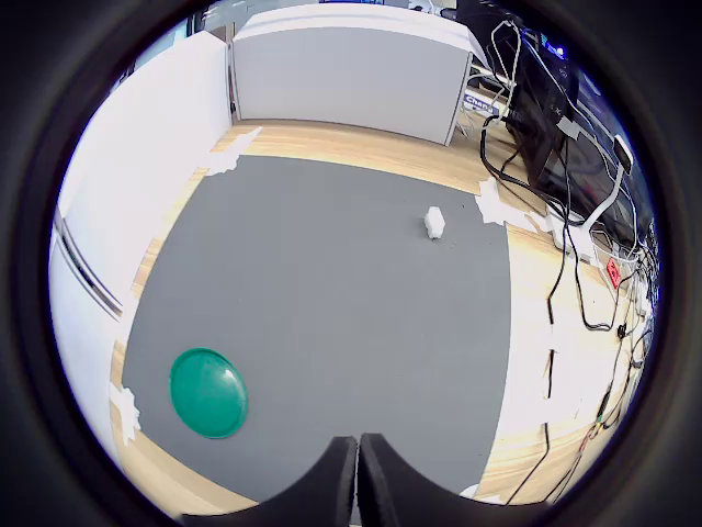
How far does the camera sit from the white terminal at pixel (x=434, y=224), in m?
Its depth is about 0.31 m.

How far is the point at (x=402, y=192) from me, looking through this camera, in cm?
Approximately 35 cm.

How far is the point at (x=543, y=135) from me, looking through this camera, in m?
The point at (x=543, y=135) sits about 0.32 m away.

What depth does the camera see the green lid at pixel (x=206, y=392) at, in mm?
The depth is 222 mm.

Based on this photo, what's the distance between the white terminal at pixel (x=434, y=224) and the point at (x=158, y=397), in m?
I get 0.34 m.

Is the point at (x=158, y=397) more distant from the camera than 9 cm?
yep

